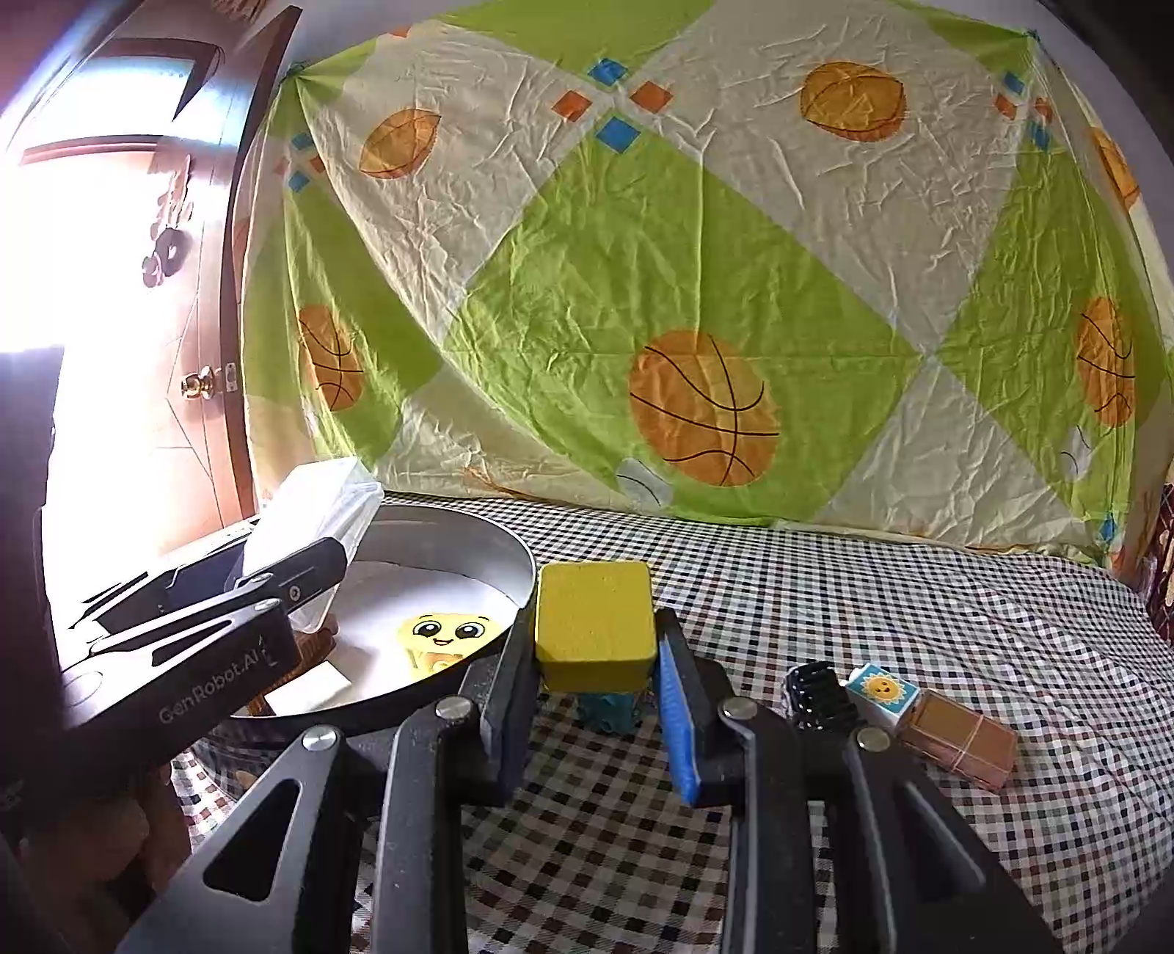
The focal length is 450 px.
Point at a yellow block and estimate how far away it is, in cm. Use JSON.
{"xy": [593, 630], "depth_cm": 10.6}
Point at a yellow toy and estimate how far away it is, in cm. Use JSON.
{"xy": [438, 641], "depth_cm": 23.2}
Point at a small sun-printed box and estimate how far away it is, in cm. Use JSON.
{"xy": [882, 697], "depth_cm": 18.1}
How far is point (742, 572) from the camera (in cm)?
38.6
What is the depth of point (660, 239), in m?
0.390
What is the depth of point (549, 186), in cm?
39.8
